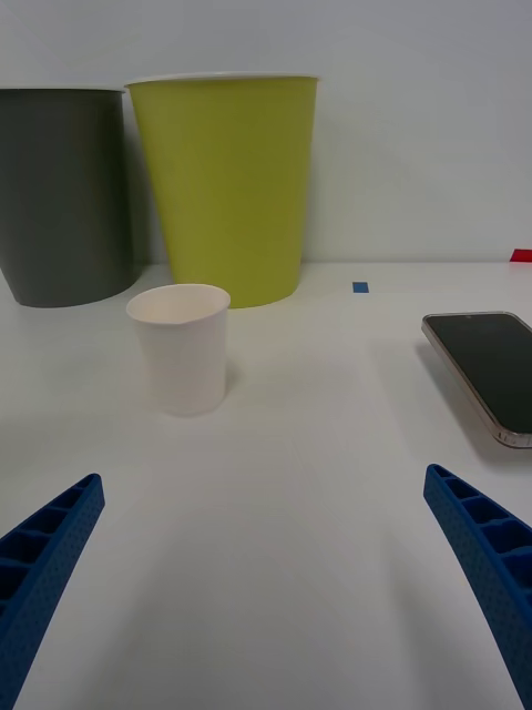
gray bin (x, y):
<61, 200>
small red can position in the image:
small red can not found
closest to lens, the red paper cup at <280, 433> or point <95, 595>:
no red paper cup visible
